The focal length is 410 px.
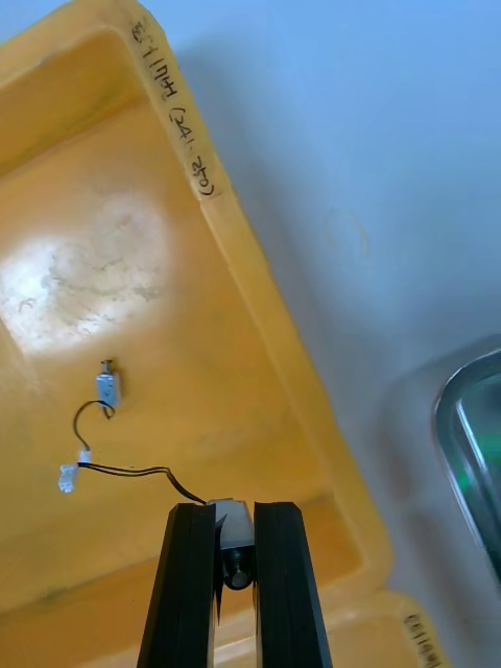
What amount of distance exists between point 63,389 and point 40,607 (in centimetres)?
17.1

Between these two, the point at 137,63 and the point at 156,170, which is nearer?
the point at 137,63

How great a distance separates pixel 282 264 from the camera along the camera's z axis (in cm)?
24.7

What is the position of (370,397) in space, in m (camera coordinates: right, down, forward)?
(0.082, 0.047, 0.260)

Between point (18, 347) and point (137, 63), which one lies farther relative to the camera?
point (18, 347)

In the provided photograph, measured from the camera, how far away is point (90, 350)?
26.2cm

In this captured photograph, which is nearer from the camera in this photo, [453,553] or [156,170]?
[156,170]

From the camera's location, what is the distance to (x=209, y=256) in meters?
0.246

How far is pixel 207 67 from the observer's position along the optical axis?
8.99 inches

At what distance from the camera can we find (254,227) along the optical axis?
0.244 m

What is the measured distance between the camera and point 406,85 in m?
0.224

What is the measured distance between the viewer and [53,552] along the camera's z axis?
29.3 centimetres

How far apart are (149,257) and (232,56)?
12.2 cm

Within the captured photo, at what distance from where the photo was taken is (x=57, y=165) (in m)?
0.241

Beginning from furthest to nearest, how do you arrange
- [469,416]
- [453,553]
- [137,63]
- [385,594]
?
[453,553], [469,416], [385,594], [137,63]

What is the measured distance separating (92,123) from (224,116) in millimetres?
76

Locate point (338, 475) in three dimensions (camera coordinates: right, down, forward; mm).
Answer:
(47, 73, 196)

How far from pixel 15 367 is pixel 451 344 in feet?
0.914

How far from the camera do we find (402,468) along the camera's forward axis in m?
0.268

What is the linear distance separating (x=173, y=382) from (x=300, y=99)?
0.184 m

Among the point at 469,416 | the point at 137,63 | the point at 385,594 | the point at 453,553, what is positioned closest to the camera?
the point at 137,63

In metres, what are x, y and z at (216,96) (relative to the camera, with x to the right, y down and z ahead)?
(-0.014, -0.129, 0.231)

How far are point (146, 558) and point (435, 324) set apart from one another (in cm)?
25.4
